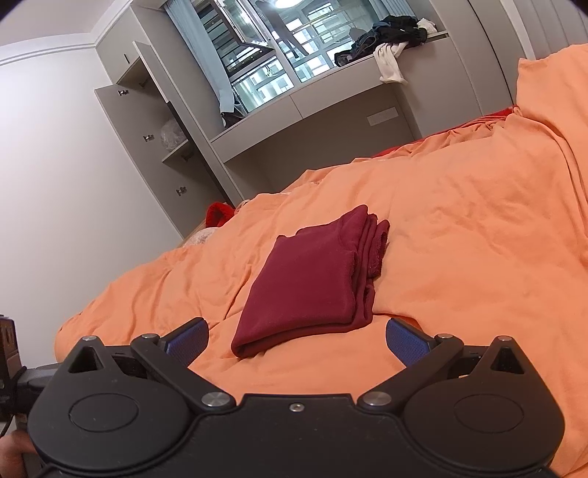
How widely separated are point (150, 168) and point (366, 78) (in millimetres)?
1744

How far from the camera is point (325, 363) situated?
0.791 feet

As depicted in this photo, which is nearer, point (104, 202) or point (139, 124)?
point (104, 202)

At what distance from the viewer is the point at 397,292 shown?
0.843ft

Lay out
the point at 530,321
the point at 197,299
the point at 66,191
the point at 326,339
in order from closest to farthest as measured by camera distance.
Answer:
the point at 530,321 < the point at 326,339 < the point at 197,299 < the point at 66,191

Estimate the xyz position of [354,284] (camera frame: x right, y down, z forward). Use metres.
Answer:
(0.063, 0.033, 0.301)

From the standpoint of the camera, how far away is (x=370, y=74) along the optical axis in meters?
1.38

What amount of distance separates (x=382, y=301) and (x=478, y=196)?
0.22 metres

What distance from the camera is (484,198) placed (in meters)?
0.32

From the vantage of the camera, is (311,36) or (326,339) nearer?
(326,339)

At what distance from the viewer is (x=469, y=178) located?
35.2 centimetres

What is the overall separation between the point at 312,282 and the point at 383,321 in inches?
4.72

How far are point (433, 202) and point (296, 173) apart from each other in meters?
2.11

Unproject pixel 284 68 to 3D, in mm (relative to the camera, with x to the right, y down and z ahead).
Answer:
(-116, -1612, 1990)

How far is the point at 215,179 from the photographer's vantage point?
1765 millimetres

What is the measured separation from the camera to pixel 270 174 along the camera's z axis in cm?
242.2

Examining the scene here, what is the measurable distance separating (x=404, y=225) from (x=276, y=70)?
2.35 metres

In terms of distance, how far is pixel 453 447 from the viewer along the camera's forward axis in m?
0.04

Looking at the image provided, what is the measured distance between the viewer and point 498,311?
7.76 inches

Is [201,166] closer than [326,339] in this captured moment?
No

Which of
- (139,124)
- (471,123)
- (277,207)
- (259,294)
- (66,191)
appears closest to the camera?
(259,294)

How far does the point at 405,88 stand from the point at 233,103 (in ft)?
4.13

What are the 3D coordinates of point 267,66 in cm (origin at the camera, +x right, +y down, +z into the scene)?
(-27.8, -170.6, 206.1)
